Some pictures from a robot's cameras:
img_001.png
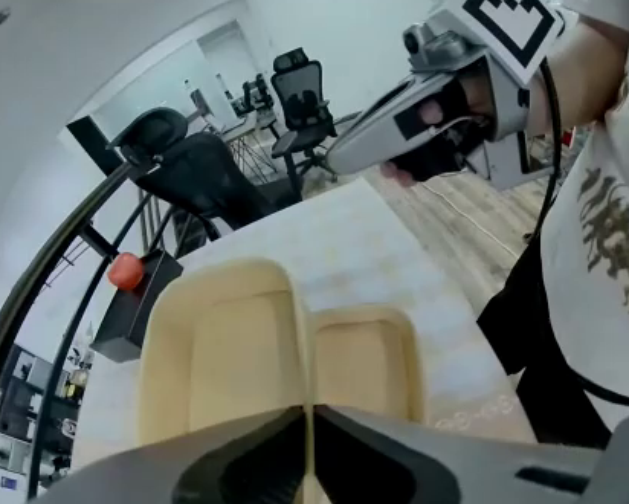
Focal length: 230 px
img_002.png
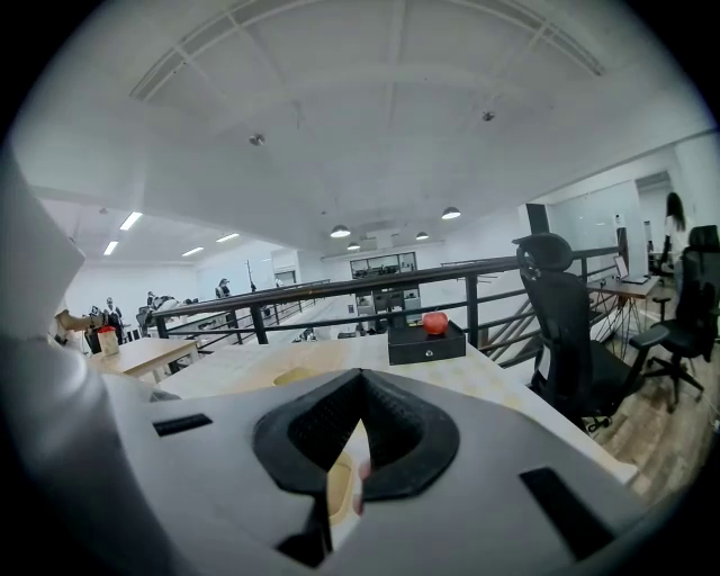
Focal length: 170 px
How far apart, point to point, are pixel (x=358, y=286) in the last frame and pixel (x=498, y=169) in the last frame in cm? 466.1
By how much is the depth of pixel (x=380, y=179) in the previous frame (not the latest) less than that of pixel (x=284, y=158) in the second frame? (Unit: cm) 54.9
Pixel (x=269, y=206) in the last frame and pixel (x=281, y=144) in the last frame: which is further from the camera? pixel (x=269, y=206) in the last frame
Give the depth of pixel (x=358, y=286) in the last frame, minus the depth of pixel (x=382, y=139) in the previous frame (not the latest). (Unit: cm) 80.6
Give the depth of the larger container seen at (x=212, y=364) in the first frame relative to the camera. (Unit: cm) 13.4
